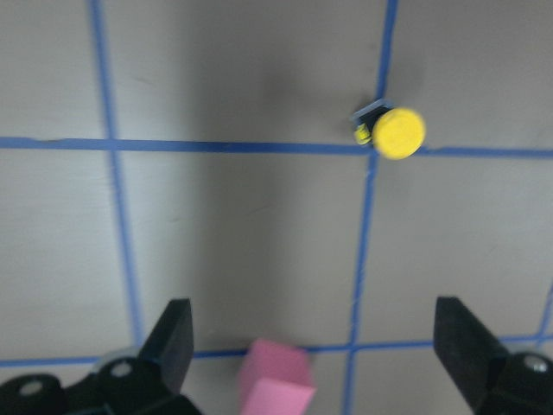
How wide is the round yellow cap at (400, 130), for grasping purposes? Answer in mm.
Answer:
39
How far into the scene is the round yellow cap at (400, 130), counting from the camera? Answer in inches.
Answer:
12.4
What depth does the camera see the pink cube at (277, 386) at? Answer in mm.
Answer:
391
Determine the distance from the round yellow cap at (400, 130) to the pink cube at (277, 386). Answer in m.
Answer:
0.265
